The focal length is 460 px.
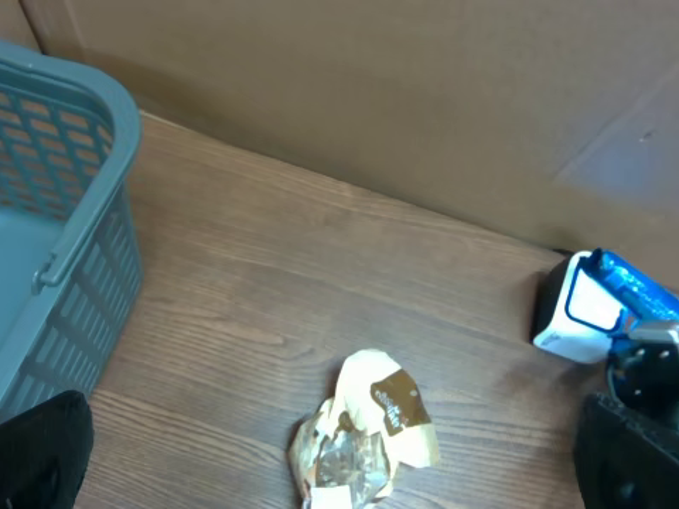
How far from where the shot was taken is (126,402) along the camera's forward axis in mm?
511

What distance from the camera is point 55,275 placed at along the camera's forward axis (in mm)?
292

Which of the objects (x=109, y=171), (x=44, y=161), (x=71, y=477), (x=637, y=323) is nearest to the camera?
(x=71, y=477)

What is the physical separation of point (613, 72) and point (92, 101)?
18.64 inches

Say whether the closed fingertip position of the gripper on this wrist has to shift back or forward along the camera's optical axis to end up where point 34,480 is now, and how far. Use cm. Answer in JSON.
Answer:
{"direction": "back", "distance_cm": 2.5}

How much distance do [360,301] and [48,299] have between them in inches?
15.20

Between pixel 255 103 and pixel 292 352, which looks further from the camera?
pixel 255 103

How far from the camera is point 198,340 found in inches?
21.83

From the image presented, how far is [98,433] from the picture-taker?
0.293ft

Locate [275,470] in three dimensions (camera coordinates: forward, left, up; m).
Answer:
(0.507, 0.072, -0.240)

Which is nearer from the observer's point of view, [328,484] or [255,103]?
[328,484]

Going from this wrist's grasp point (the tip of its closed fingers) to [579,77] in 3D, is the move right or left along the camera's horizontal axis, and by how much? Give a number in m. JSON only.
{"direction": "right", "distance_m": 0.243}

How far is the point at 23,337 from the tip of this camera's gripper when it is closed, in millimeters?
274

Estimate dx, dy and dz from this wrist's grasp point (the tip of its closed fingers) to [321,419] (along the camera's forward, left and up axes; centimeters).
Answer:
(40.3, 1.6, -14.5)

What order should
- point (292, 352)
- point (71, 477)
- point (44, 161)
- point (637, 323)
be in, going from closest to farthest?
point (71, 477) < point (44, 161) < point (637, 323) < point (292, 352)

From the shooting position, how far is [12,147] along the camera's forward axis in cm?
43.4

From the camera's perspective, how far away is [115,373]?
1.711 feet

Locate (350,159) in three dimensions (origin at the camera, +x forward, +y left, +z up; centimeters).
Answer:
(66.6, -1.5, 13.8)

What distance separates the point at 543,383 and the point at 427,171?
12.66 inches

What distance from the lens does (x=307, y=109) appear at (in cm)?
61.1

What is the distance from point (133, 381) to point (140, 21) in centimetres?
44.4

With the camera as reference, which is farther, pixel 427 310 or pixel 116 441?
pixel 427 310

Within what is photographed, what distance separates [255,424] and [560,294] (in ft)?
1.34

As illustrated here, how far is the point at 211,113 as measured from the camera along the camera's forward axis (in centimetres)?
67.4

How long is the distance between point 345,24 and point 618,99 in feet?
0.96

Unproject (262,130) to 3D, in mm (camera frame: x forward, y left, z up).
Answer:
(673, 114, 182)

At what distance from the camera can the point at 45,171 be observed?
478 mm
